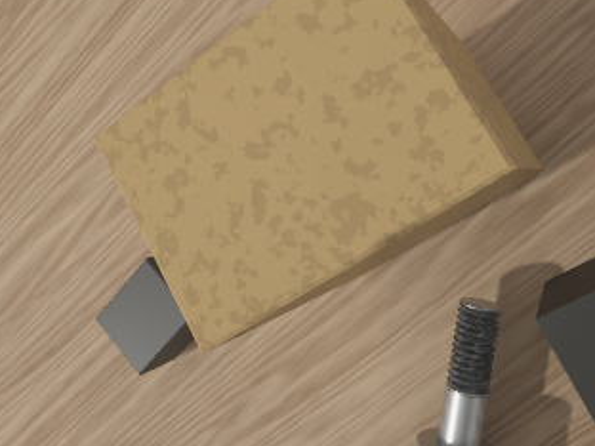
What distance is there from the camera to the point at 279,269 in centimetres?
10.7

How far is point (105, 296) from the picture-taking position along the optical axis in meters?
0.24

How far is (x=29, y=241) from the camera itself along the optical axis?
0.834 ft

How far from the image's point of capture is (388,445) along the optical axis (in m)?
0.20

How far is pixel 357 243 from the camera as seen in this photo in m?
0.10

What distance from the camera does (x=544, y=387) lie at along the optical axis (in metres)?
0.18

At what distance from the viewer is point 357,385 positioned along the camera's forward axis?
20.6cm

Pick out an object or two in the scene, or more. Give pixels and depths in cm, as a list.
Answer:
- block [145, 321]: 21.0 cm
- box [311, 147]: 10.3 cm
- bolt [456, 445]: 17.8 cm
